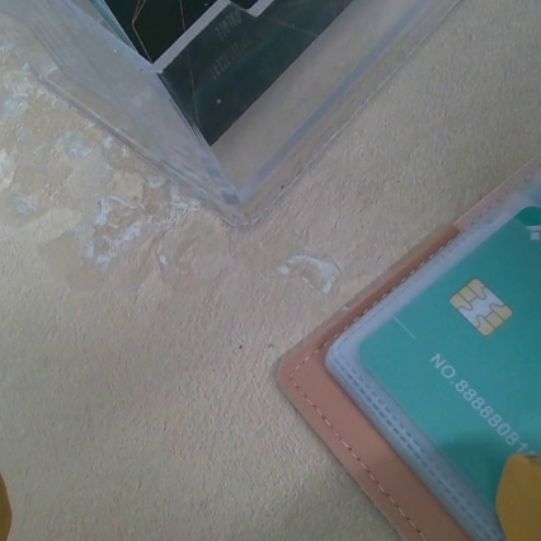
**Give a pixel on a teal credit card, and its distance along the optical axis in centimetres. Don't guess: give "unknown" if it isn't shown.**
(509, 370), 10.2 cm

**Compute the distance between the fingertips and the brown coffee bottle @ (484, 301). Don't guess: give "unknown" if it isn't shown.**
unknown

